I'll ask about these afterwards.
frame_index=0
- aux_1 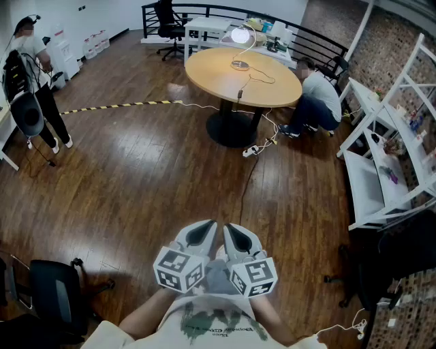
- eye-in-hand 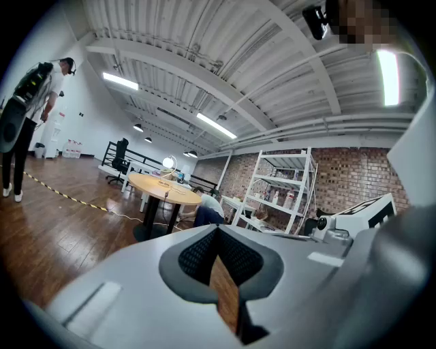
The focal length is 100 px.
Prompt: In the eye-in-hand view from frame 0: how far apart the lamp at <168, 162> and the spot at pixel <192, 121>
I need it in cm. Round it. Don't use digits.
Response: two hundred sixty-nine centimetres

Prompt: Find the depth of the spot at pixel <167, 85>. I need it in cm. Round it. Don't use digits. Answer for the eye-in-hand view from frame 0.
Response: two hundred fourteen centimetres

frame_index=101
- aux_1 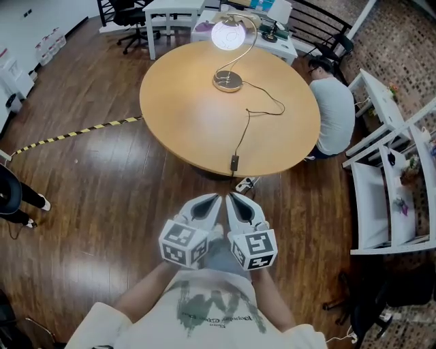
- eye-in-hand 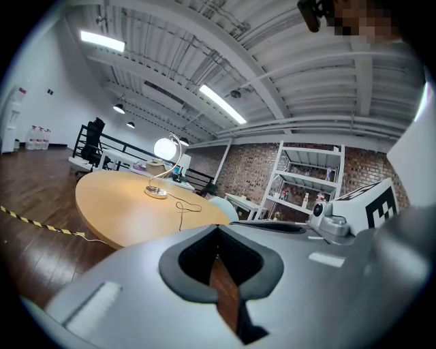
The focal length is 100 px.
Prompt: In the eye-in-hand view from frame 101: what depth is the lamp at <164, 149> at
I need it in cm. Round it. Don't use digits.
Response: fifty-three centimetres

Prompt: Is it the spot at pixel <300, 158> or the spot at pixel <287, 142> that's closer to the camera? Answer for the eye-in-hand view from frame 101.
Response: the spot at pixel <300, 158>

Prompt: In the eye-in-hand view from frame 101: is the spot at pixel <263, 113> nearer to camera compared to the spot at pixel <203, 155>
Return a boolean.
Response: true

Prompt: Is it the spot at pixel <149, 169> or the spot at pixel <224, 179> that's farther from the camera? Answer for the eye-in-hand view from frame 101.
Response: the spot at pixel <224, 179>

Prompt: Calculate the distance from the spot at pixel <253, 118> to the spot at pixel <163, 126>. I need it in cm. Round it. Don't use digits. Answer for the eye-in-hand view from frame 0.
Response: four hundred thirty-two centimetres

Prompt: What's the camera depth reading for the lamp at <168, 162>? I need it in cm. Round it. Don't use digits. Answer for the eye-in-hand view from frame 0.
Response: one hundred eighteen centimetres

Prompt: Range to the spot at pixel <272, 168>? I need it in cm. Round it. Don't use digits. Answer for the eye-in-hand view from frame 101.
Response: two hundred twenty-two centimetres

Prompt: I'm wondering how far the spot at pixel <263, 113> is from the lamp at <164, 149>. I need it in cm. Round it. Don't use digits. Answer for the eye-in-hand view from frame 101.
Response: two hundred sixty-eight centimetres

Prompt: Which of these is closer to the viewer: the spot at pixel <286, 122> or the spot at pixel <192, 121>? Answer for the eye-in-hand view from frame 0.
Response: the spot at pixel <286, 122>

